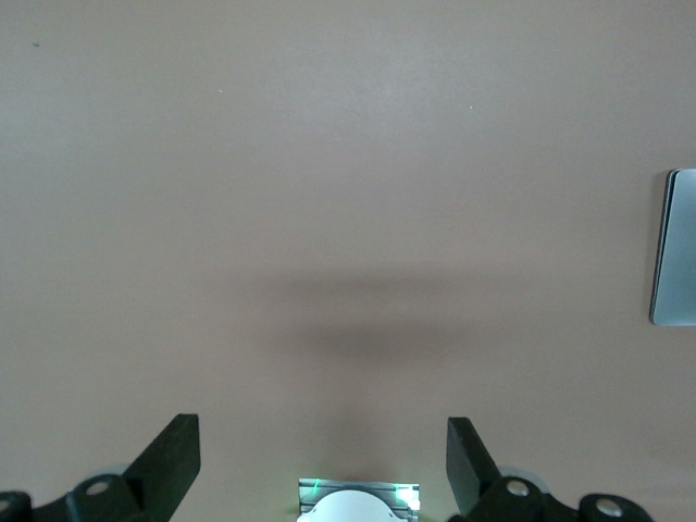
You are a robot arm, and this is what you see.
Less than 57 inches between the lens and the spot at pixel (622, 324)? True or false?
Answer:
True.
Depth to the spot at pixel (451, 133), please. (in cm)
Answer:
54.5
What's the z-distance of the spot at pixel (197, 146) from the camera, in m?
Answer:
0.576
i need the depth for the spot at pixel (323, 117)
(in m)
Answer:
0.554
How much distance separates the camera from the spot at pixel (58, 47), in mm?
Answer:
560
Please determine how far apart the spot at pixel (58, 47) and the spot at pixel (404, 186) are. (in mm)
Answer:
500
